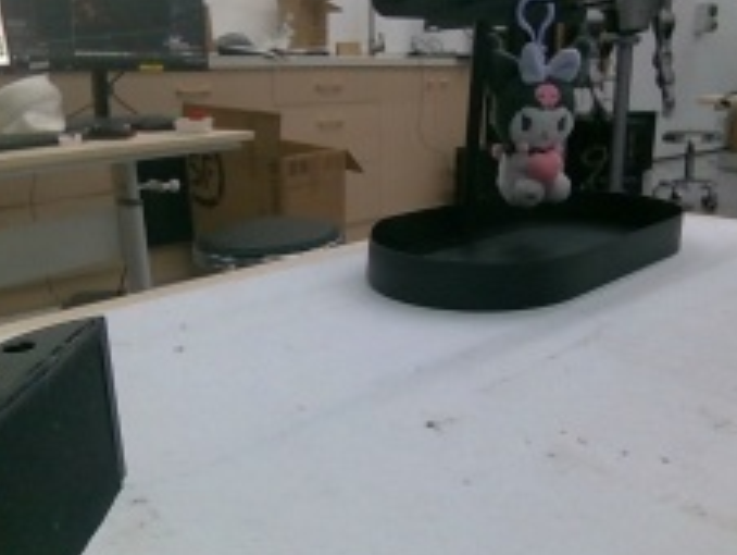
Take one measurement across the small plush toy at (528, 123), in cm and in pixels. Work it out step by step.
True span ≈ 13.1 cm
Edges: (521, 205), (538, 29)
Span in pixels = √((538 − 521)² + (205 − 29)²) = 177 px
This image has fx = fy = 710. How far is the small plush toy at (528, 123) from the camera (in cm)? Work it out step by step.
Depth = focal length × true span ÷ span in pixels = 710 × 13.1 ÷ 177 = 52.5 cm
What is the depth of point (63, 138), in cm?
164.3
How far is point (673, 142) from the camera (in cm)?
446.2
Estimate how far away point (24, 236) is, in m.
1.889
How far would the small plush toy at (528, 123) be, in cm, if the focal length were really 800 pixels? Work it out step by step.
Depth = focal length × true span ÷ span in pixels = 800 × 13.1 ÷ 177 = 59.2 cm
